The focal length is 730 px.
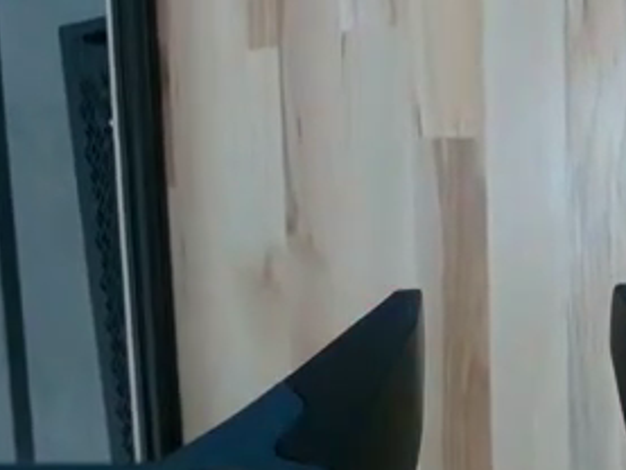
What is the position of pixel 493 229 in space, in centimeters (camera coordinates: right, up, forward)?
(9.7, 0.3, 38.4)

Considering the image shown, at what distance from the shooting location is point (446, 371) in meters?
0.412

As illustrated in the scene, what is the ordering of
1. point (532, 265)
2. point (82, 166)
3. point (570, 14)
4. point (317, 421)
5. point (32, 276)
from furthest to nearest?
point (32, 276)
point (82, 166)
point (532, 265)
point (570, 14)
point (317, 421)

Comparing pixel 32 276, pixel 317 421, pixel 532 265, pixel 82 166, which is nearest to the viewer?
pixel 317 421

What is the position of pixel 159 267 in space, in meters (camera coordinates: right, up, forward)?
(-0.099, -0.021, 0.515)

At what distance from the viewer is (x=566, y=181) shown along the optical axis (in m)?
0.358

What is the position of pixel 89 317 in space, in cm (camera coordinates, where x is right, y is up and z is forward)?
(-51.7, -19.3, 187.1)

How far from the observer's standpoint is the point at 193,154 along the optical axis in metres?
0.495

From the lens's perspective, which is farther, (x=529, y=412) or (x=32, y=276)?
(x=32, y=276)

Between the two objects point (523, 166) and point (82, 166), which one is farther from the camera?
point (82, 166)

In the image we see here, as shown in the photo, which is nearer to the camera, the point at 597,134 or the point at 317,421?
the point at 317,421

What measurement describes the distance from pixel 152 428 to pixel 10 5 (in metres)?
1.644

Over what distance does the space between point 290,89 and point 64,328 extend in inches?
63.73

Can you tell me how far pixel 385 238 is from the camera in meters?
0.422

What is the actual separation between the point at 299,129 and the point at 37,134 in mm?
1592

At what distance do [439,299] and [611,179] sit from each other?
0.387ft

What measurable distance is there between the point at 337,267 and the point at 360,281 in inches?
0.66

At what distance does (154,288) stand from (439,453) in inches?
8.63

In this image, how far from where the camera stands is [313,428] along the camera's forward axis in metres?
0.067

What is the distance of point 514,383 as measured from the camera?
0.389m

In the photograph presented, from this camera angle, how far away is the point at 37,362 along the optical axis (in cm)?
200.4

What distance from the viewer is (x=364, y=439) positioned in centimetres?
6.9

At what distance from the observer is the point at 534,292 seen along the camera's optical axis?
1.234 ft
